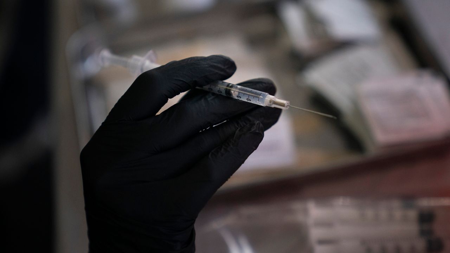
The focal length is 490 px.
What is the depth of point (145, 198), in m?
0.280
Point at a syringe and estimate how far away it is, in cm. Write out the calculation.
Location: (213, 86)
Opposite edges: (100, 54), (335, 117)
Span in the image = √((335 − 100)² + (117 − 54)²) = 243 px
True span ≈ 14.5 cm
Depth = focal length × true span ÷ span in the image = 490 × 14.5 ÷ 243 = 29.2 cm
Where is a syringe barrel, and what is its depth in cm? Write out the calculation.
Location: (245, 94)
Opposite edges: (199, 86), (288, 105)
Span in the image = √((288 − 199)² + (105 − 86)²) = 91 px
True span ≈ 5.2 cm
Depth = focal length × true span ÷ span in the image = 490 × 5.2 ÷ 91 = 28.0 cm
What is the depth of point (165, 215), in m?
0.279
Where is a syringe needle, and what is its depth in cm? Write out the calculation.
Location: (314, 112)
Opposite edges: (289, 105), (337, 118)
Span in the image = √((337 − 289)² + (118 − 105)²) = 50 px
True span ≈ 2.7 cm
Depth = focal length × true span ÷ span in the image = 490 × 2.7 ÷ 50 = 26.5 cm
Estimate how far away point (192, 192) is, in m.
0.272
